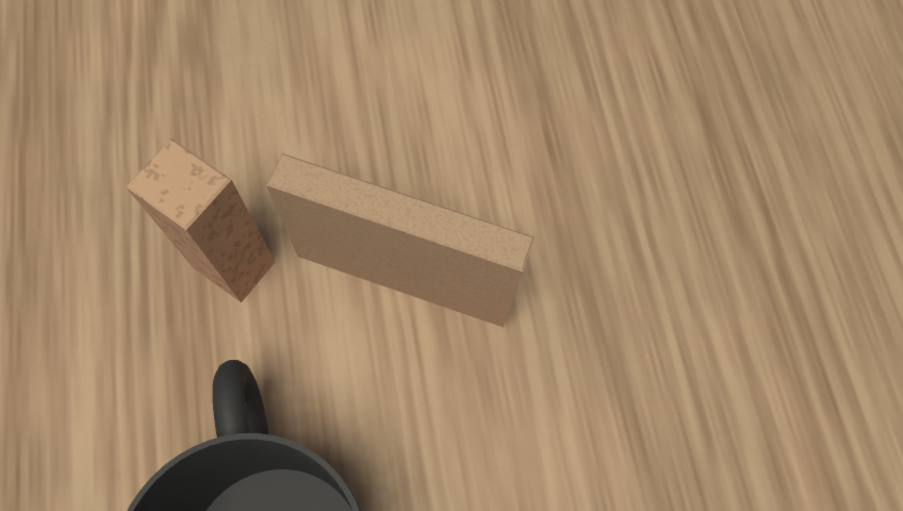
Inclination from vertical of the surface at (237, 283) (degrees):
0
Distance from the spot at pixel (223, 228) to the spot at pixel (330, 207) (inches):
1.5
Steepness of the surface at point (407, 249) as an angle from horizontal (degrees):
90
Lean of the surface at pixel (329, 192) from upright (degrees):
90
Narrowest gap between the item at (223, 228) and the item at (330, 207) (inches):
0.4
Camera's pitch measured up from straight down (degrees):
20
